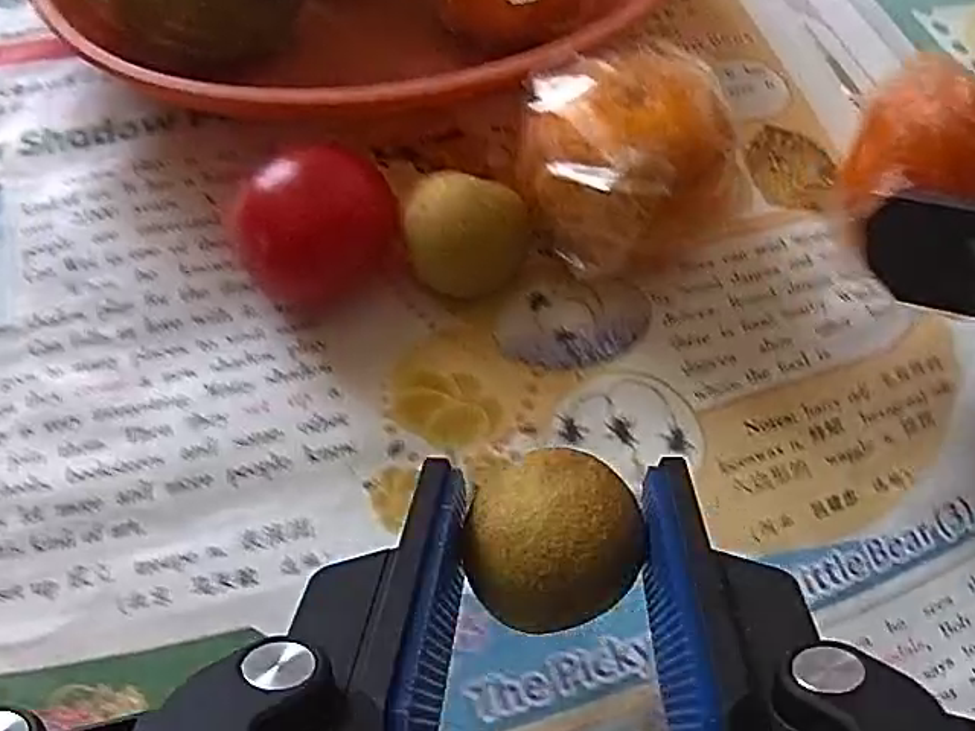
If I pad the canvas so the red tomato at column 316, row 213 ends up centred, which side needs no padding, right or left? Right
The red tomato at column 316, row 213 should sit in the middle of the final image. Trimming is not allowed, only adding canvas: which side, left or right? Left
